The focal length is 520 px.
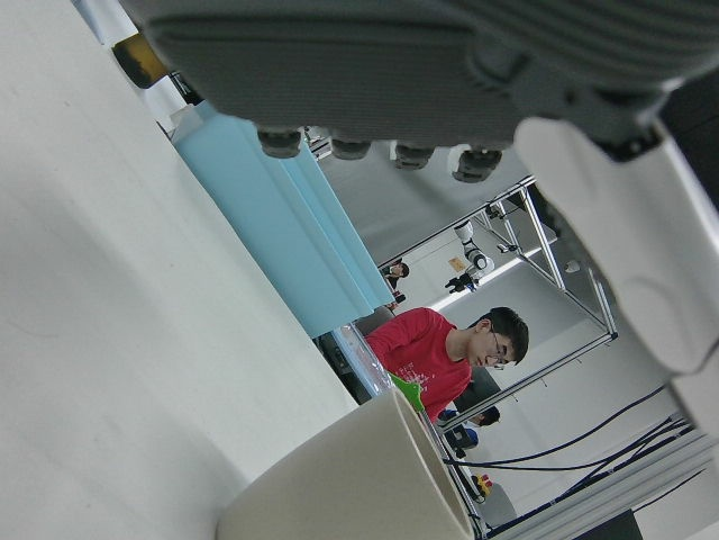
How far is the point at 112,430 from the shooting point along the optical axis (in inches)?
8.62

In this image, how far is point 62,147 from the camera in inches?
12.21

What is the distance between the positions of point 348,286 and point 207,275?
0.837ft

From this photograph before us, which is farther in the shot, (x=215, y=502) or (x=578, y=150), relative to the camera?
(x=215, y=502)

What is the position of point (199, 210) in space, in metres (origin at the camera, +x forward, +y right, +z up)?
(0.501, -0.156, 0.055)

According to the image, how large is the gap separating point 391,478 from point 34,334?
155 millimetres

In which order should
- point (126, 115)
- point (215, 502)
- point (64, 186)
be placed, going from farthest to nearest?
point (126, 115), point (64, 186), point (215, 502)

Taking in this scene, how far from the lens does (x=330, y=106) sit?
0.085m

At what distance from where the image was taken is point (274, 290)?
619 millimetres

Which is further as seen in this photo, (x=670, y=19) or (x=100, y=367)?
(x=100, y=367)

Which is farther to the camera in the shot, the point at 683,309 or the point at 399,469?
the point at 399,469

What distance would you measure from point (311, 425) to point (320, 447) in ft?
0.791

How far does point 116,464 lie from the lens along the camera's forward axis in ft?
0.689

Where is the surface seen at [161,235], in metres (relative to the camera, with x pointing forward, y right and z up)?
(0.382, -0.147, 0.024)

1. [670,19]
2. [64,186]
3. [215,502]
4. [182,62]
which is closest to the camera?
[670,19]

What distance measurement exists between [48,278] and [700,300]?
0.807 feet

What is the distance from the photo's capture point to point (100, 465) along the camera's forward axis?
0.201m

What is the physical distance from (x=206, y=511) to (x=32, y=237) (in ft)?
0.498

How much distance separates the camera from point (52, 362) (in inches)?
8.13

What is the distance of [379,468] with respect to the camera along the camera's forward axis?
0.718 ft

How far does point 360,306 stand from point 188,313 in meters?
0.344

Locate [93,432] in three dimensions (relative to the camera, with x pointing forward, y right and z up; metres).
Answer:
(0.207, -0.107, -0.066)

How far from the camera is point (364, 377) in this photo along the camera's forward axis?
81.0cm
